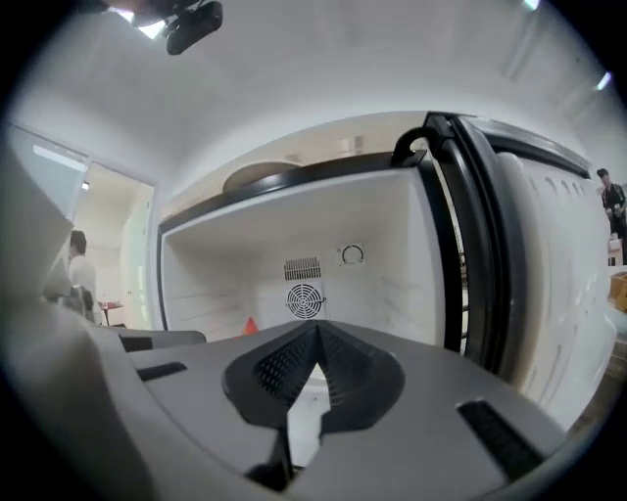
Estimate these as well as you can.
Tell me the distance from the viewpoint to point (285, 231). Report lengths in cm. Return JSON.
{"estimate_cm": 22.8}
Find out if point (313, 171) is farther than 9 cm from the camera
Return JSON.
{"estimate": true}
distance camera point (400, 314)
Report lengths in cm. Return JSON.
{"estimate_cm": 18.3}
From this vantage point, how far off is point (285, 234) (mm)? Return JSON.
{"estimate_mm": 239}
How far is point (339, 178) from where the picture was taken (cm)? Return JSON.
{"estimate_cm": 12.7}
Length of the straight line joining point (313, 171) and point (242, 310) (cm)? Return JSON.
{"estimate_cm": 37.0}
